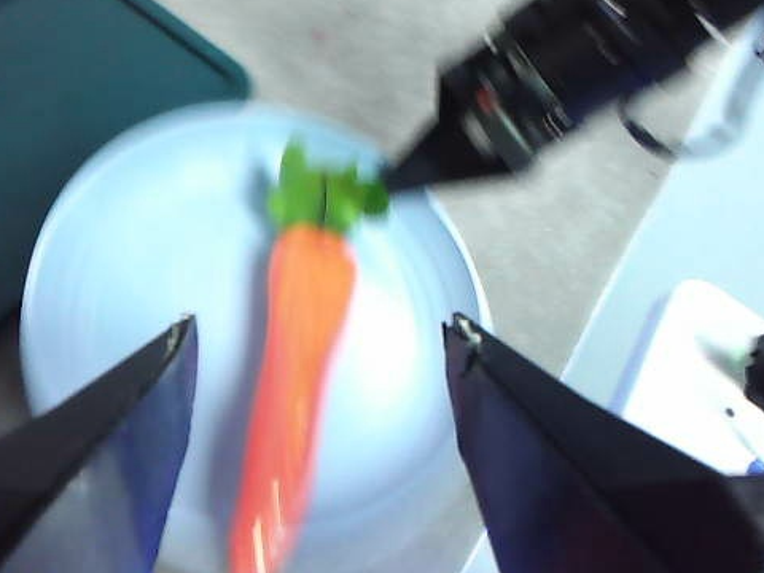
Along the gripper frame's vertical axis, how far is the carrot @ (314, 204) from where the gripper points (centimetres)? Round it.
Down 6 centimetres.
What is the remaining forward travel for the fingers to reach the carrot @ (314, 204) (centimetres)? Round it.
Approx. 22 centimetres.
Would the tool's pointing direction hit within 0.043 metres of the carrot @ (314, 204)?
no
